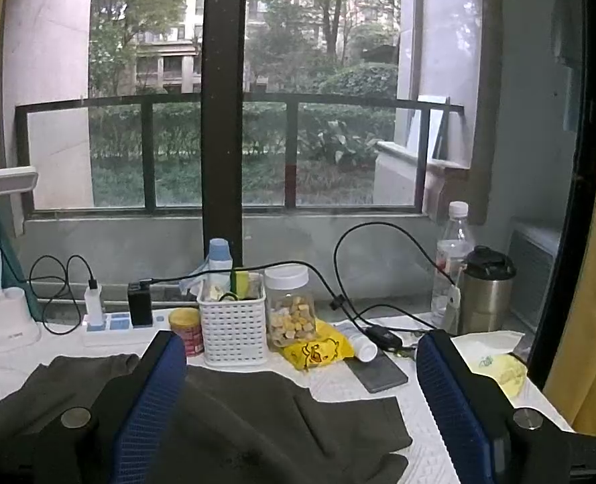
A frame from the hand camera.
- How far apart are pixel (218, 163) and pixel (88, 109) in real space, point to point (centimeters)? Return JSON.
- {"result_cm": 26.3}
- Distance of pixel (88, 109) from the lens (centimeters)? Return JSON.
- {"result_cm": 63.4}
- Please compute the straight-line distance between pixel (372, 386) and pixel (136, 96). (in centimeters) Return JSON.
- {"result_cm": 60.0}
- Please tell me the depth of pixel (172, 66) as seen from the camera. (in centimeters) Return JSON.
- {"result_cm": 63.9}
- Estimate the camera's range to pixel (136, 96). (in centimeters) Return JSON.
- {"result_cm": 64.4}
